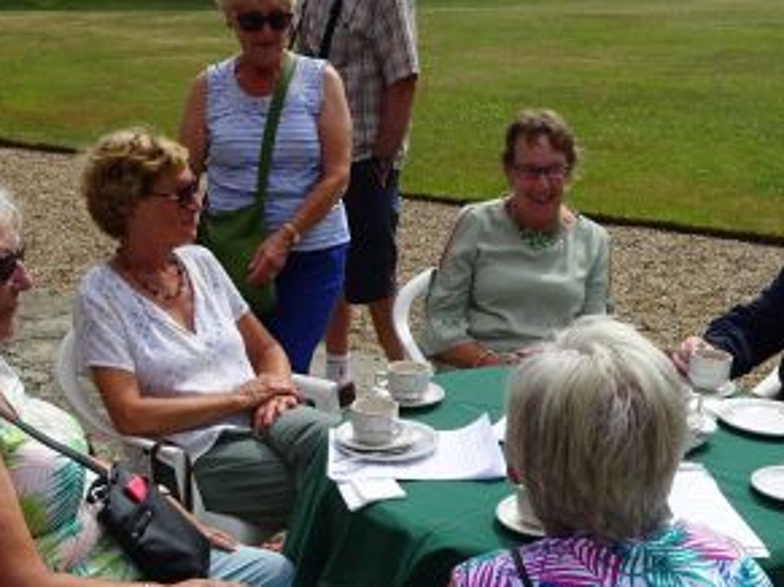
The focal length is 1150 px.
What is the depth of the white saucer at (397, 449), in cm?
268.4
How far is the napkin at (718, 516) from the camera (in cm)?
241.8
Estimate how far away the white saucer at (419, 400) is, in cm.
302.9
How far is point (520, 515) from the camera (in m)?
2.314
